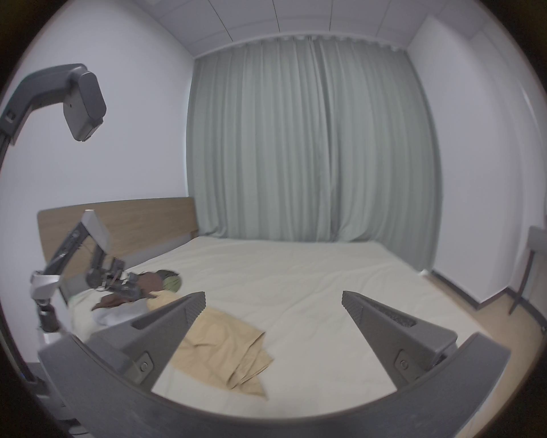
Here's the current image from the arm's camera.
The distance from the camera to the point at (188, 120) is 56 in.
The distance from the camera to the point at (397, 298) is 19 in.
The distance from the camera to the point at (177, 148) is 55 in.
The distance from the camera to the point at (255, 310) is 21 in.
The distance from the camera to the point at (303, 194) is 55 in.
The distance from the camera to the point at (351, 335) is 15 in.
